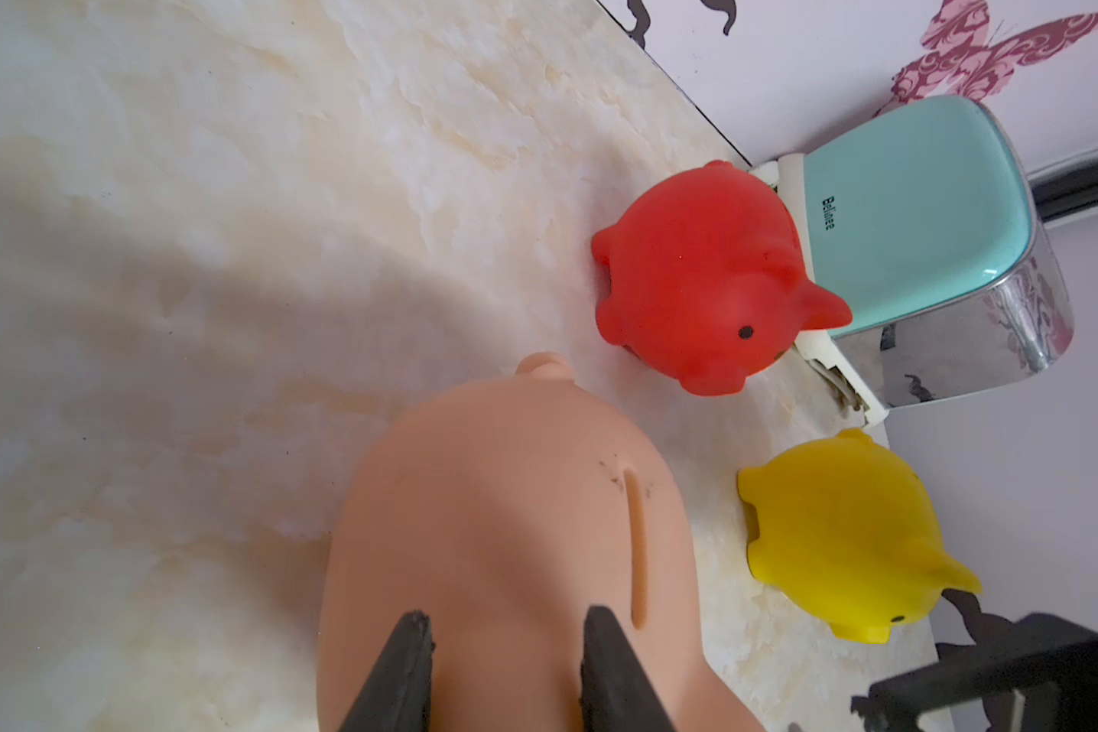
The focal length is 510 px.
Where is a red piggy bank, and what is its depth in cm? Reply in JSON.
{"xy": [714, 300], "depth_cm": 24.9}
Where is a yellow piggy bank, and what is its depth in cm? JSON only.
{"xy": [846, 535], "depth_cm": 30.9}
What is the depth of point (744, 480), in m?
0.373
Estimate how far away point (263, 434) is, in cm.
16.9
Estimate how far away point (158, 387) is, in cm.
15.2
